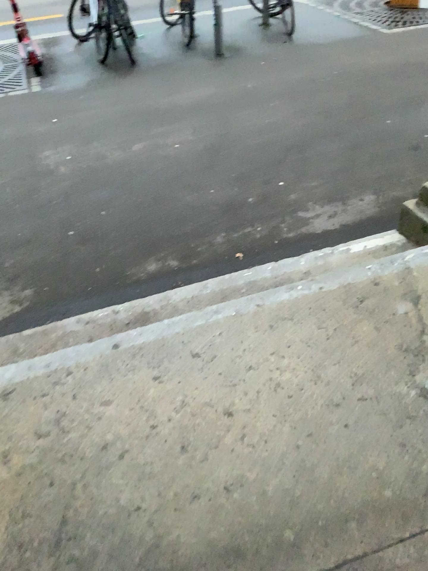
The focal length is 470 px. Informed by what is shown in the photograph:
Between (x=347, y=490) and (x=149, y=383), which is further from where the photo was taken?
(x=149, y=383)

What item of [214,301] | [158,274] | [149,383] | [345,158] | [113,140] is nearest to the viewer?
[149,383]

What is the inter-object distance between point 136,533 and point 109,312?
1.05 meters

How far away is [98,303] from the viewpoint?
2.15m

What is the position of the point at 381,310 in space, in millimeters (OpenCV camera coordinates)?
(617, 112, 1729)

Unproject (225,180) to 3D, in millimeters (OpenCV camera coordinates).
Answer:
(78, -633, 3021)

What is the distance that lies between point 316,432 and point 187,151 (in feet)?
8.15

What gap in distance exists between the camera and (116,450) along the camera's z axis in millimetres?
1383

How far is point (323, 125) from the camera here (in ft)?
11.9

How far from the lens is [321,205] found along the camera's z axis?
107 inches

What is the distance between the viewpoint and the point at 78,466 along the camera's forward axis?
135 centimetres

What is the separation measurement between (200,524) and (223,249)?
1.46 m

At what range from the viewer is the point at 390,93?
403 centimetres

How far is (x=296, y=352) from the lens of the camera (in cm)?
162

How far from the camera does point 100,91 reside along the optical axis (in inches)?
182

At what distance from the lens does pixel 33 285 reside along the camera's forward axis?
7.58ft

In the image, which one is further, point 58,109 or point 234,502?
point 58,109

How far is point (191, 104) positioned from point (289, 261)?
96.1 inches

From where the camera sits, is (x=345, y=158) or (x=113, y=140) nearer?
(x=345, y=158)

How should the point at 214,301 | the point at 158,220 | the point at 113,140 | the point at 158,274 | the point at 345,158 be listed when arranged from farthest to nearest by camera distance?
1. the point at 113,140
2. the point at 345,158
3. the point at 158,220
4. the point at 158,274
5. the point at 214,301

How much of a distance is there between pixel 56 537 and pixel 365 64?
193 inches

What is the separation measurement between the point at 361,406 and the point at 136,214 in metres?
1.79

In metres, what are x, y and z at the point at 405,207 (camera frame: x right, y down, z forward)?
(0.92, -0.34, 2.26)
